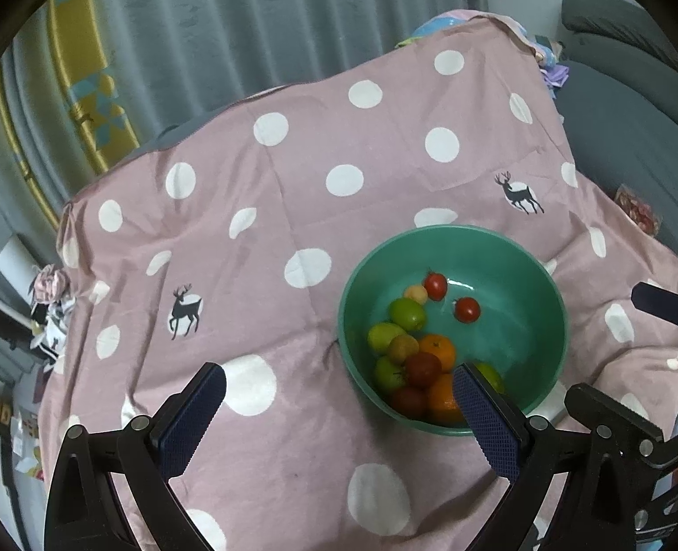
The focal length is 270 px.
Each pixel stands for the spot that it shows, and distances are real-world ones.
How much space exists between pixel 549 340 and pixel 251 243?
1.393 ft

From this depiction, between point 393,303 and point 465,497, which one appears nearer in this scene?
point 465,497

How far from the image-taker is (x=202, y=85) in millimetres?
638

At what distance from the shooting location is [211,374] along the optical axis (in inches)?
3.53

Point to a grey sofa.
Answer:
(631, 128)

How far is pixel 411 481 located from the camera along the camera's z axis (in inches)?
6.61

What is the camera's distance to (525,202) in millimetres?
399

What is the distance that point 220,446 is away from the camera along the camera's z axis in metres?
0.23

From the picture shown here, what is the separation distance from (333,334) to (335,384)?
5.0 centimetres

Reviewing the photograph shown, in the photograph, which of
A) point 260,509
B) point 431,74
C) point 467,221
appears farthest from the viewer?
point 431,74

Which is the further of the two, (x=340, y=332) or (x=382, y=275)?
(x=382, y=275)

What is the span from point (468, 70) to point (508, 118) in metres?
0.12

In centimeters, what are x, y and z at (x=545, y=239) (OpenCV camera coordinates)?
(33.1, -6.1, 34.7)

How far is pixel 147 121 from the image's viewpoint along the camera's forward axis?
0.62 metres

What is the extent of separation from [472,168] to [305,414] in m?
0.49

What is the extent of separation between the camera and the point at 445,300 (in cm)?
29.8

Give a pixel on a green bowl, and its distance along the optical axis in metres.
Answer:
[520,288], 0.244 metres

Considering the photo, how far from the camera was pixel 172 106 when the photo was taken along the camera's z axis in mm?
639

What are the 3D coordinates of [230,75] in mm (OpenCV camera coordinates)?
(-341, -631, 641)
